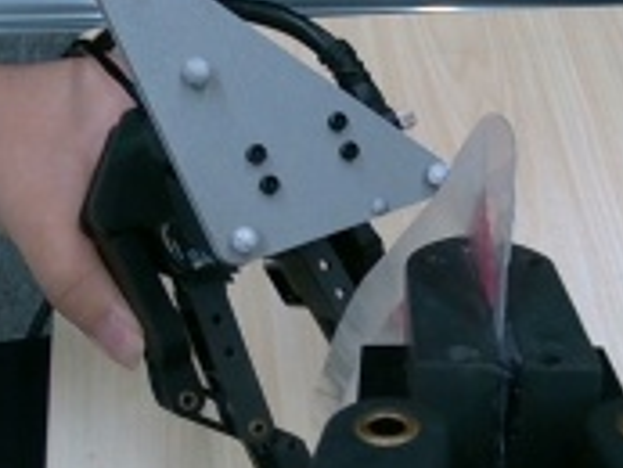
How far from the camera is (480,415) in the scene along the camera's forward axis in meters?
0.078

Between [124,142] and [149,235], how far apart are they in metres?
0.026

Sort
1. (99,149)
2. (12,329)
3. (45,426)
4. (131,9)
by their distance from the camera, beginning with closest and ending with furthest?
(131,9)
(99,149)
(45,426)
(12,329)

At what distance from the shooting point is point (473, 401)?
3.05 inches

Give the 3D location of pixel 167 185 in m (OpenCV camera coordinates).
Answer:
(-0.037, -0.013, 0.213)

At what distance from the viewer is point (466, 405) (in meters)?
0.078

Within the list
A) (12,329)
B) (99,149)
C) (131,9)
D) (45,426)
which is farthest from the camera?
(12,329)

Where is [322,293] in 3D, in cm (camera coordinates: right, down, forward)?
(0.4, 1.9, 24.6)

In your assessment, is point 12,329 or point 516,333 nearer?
point 516,333

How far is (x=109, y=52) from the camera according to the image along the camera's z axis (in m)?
0.253

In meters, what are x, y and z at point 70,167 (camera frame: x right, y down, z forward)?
(-0.070, -0.019, 0.239)

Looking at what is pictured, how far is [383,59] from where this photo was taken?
492mm

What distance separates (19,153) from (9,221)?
0.068ft

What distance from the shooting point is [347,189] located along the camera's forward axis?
0.589 ft

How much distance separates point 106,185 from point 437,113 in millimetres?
294

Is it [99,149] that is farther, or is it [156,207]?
[99,149]

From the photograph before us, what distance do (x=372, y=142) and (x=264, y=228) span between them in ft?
0.107

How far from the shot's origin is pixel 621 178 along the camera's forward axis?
446 millimetres

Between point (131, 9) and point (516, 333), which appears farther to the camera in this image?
point (131, 9)

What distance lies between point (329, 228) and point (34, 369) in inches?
14.22

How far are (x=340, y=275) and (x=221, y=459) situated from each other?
15.9 centimetres

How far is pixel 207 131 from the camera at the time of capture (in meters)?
0.166

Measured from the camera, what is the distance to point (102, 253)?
0.226 meters
